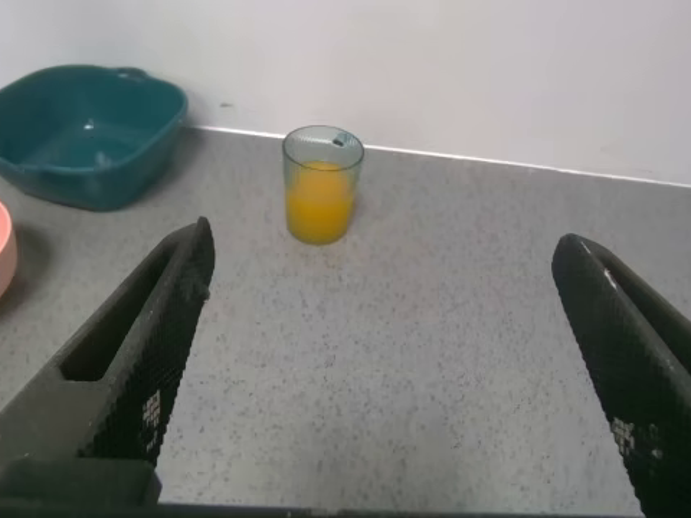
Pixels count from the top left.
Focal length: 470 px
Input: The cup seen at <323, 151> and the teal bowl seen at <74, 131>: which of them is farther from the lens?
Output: teal bowl
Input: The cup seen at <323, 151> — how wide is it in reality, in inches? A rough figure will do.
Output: 3
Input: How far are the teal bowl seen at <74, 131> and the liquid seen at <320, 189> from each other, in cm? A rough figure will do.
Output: 38
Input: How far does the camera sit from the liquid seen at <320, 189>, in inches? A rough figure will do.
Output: 19
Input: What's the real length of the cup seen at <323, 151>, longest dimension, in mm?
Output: 131
